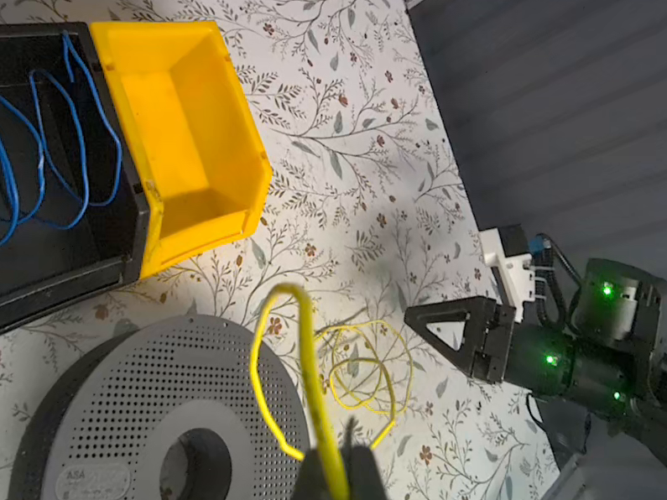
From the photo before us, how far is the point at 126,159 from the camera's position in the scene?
39.9cm

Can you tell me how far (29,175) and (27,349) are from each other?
119 mm

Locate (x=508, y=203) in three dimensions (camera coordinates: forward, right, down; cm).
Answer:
(88.4, 27.4, -7.3)

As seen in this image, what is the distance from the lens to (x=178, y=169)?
516 millimetres

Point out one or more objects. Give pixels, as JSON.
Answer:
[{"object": "yellow wire", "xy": [315, 393]}]

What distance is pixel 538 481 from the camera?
0.806m

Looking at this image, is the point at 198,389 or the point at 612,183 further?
the point at 612,183

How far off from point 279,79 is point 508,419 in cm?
51.3

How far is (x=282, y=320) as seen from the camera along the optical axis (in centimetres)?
56.8

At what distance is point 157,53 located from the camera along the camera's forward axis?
47.5 cm

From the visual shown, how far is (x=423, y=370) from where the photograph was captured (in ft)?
2.278

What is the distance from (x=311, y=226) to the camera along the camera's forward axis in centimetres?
61.9

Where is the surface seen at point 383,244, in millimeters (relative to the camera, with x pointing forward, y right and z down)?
(696, 60, -11)

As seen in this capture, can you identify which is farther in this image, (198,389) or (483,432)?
(483,432)

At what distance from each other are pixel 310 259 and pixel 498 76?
1.483 feet

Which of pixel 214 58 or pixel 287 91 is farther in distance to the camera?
pixel 287 91

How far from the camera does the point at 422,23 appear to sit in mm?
925

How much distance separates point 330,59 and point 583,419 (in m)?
0.612
